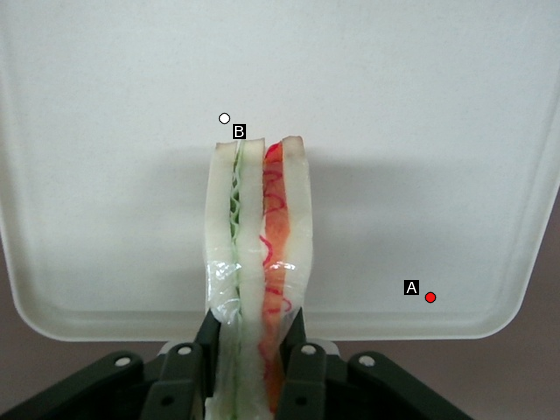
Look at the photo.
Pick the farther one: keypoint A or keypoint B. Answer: keypoint A
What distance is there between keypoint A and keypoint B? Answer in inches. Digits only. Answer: 8.2
